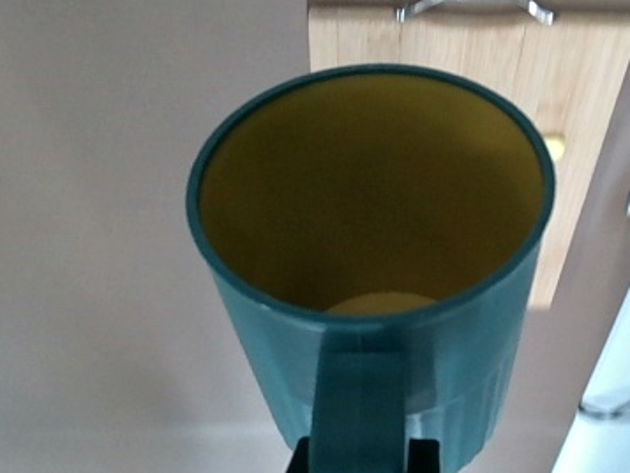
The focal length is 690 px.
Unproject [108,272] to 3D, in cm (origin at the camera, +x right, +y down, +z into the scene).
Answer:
(-20.2, 3.6, 71.4)

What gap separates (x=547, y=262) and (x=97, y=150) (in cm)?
42.4

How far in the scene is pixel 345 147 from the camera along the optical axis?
20.1cm

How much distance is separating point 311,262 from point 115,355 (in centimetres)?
64.9

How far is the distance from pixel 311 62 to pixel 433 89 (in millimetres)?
338

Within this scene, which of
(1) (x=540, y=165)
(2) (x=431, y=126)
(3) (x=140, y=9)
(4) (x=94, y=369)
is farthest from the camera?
(4) (x=94, y=369)

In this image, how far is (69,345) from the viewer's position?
806mm

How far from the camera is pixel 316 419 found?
131mm

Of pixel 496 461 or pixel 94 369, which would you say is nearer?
pixel 94 369

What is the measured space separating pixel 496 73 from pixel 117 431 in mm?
710

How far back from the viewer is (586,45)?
18.84 inches

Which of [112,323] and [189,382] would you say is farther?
[189,382]

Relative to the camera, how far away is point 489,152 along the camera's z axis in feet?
0.60

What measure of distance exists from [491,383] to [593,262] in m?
0.55

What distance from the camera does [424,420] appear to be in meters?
0.17

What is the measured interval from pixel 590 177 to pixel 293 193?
17.44 inches

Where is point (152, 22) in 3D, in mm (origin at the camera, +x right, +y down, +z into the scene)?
(-114, -153, 510)

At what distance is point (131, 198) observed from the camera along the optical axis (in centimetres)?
63.7

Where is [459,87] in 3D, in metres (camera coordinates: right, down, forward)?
(0.039, -0.040, 0.179)

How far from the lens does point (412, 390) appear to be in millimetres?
154

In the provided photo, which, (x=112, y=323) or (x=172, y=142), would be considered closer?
(x=172, y=142)

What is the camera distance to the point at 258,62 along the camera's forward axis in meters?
0.53

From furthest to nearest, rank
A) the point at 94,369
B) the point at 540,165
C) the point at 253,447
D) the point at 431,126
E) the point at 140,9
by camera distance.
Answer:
the point at 253,447, the point at 94,369, the point at 140,9, the point at 431,126, the point at 540,165
